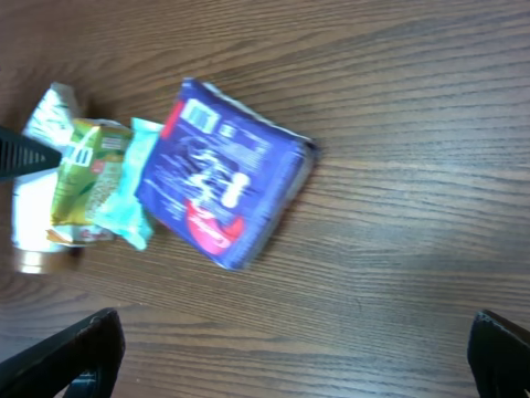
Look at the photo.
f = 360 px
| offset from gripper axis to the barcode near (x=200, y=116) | left: 0.082 meters, then up: 0.007 meters |
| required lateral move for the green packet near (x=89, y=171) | left |
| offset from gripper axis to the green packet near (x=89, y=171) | left: 0.206 meters, then down: 0.054 meters |
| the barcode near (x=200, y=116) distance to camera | 0.307 meters |
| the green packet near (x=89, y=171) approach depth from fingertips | 0.262 meters |
